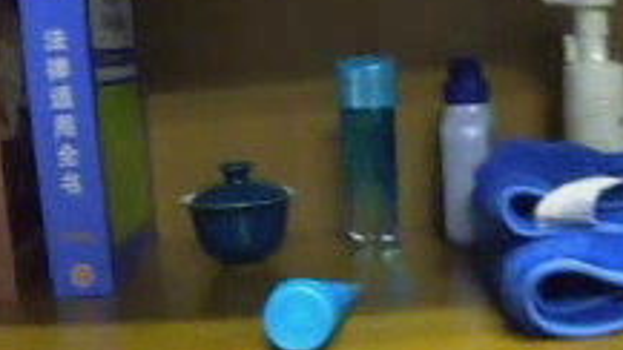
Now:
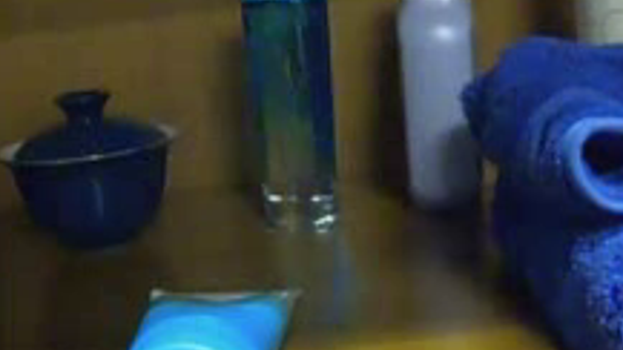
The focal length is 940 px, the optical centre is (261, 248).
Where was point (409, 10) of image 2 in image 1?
[449, 116]
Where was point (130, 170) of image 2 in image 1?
[265, 214]
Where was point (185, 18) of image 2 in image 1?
[304, 114]
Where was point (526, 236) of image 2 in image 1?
[496, 253]
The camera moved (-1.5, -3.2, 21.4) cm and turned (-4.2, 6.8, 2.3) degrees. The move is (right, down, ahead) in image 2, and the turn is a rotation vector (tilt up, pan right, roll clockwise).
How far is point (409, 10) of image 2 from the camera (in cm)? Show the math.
Same point in image 1: (449, 116)
Lens distortion: too large to triangulate
Depth by eye: about 39.3 cm
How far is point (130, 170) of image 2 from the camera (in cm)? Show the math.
Same point in image 1: (265, 214)
Lens distortion: too large to triangulate
Depth by eye: about 37.8 cm
